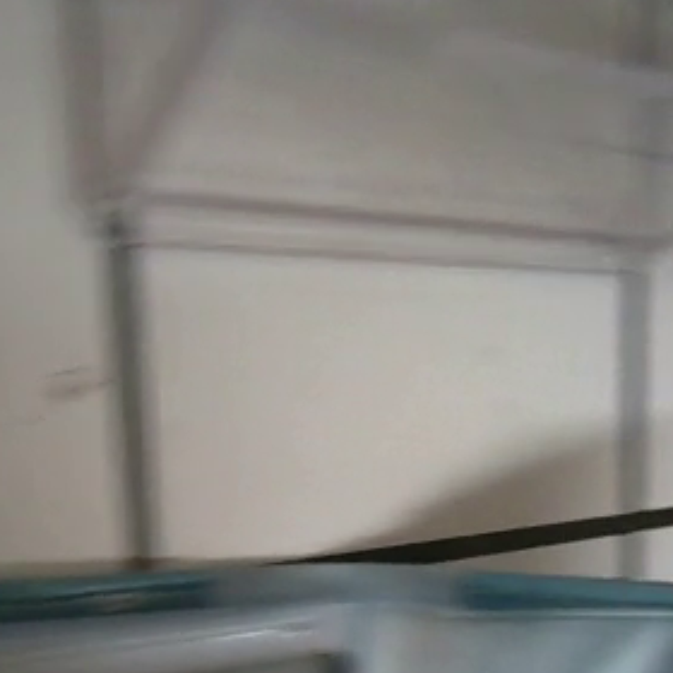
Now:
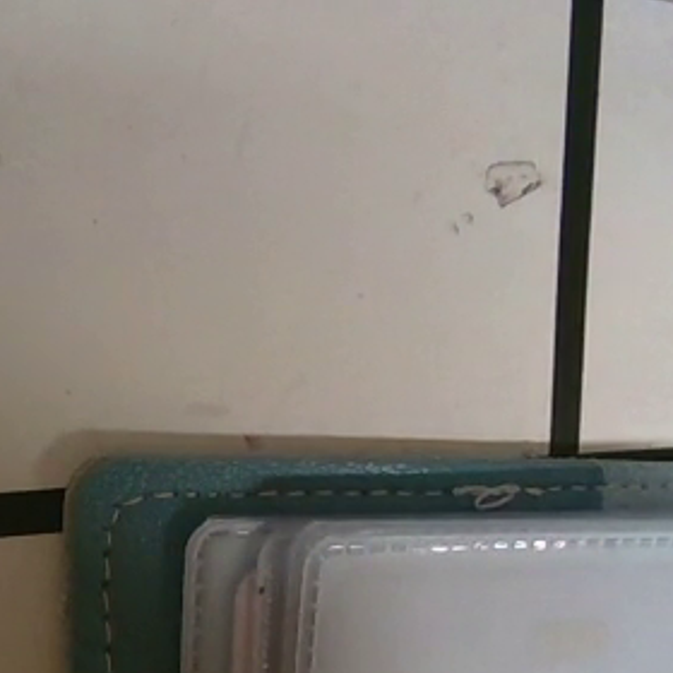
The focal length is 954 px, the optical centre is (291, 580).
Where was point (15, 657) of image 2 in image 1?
out of view
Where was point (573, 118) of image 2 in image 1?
[118, 334]
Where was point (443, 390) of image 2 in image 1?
[33, 542]
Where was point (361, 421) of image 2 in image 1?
out of view
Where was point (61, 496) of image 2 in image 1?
out of view
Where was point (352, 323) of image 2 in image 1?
out of view
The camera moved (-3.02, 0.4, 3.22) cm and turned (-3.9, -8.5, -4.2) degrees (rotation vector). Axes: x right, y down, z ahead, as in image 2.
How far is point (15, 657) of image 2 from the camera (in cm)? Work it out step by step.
Match in image 1: out of view, so can't triangulate
Estimated depth ~ 8.7 cm
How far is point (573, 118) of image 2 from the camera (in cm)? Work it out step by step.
Match in image 1: (118, 334)
Lens distortion: small
Corrected for the turn = (118, 334) rotated by (3.9, 8.5, 4.2) degrees = (280, 260)
Parallax in x = 280 - 573 = -293 px
Pixels from centre = 280 - 291 = -11 px
Depth = (focal length * move right - pixels from centre * move ahead) / parallax = (954 * (-3.02) - (-11) * 3.22) / (-293) = (-2881.08 - (-35.42)) / (-293) = -2845.66 / (-293) = 9.7 cm
